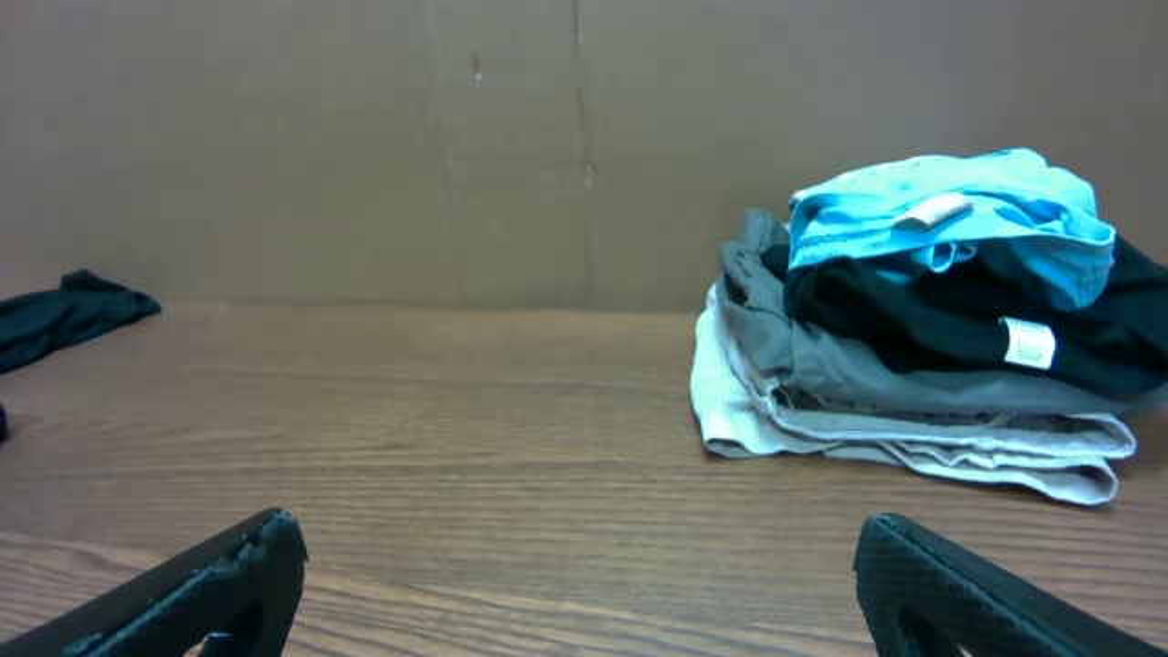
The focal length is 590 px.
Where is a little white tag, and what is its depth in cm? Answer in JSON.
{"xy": [1032, 336], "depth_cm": 36.4}
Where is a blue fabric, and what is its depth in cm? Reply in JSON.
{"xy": [1032, 229], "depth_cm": 35.3}
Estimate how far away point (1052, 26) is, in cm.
51.0
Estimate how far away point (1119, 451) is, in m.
0.37
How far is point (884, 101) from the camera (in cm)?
55.0
